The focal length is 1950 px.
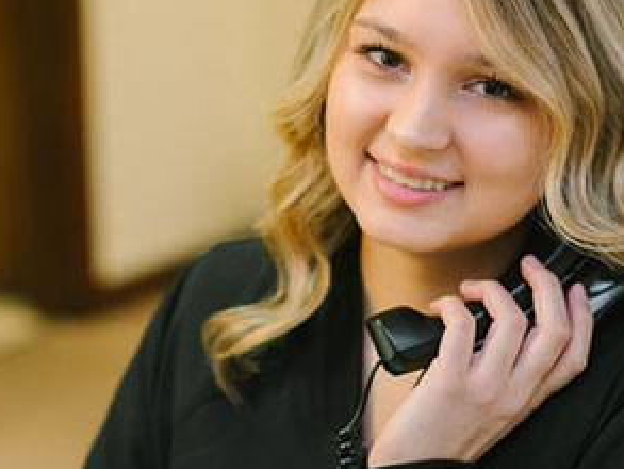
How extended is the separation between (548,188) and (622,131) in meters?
0.07

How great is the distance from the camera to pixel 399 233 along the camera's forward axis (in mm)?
1375

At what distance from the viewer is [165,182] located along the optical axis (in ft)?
16.0

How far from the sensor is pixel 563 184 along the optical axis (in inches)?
53.6

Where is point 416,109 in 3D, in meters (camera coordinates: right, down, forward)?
(0.07, -0.09, 1.33)

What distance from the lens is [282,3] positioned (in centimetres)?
508

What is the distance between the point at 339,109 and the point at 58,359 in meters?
3.08

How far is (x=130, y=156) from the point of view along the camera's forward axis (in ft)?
15.6

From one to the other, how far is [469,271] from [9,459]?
2.49m

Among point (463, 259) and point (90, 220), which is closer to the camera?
point (463, 259)

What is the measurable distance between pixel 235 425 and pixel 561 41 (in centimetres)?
41

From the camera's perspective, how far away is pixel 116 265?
473cm

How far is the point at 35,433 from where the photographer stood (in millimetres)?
3961

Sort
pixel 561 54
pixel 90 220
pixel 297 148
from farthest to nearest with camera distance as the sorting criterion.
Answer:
pixel 90 220, pixel 297 148, pixel 561 54

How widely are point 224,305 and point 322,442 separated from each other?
0.19 meters

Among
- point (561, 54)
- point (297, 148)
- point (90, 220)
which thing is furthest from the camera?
point (90, 220)

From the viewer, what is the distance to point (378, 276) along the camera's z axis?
151cm

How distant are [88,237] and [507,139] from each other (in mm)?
3366

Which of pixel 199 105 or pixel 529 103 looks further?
pixel 199 105

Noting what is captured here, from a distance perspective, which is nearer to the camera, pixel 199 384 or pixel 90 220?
pixel 199 384

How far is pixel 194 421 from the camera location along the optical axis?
1535 mm

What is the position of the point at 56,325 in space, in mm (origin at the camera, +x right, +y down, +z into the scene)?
(-607, 215, 4651)

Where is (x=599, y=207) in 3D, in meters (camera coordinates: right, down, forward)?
(0.20, -0.02, 1.37)
